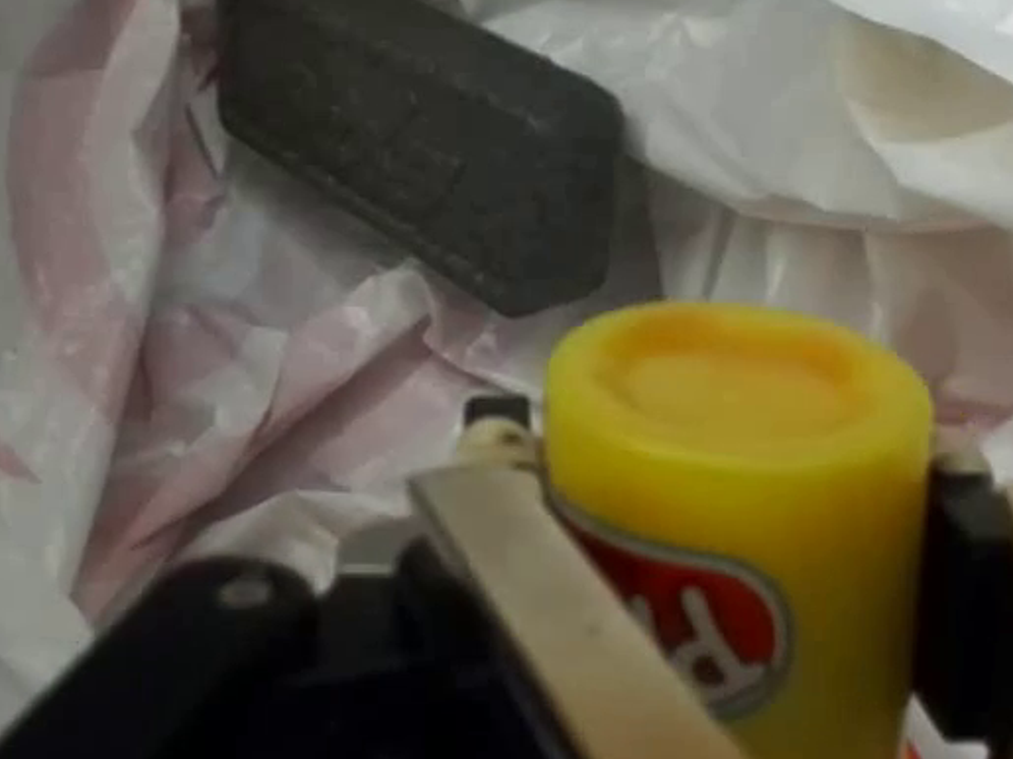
nearer the camera, the small yellow canister or the dark grey block:
the small yellow canister
the dark grey block width across:
6 centimetres
distance the small yellow canister at (750, 555) to the dark grey block at (417, 130):
21 centimetres
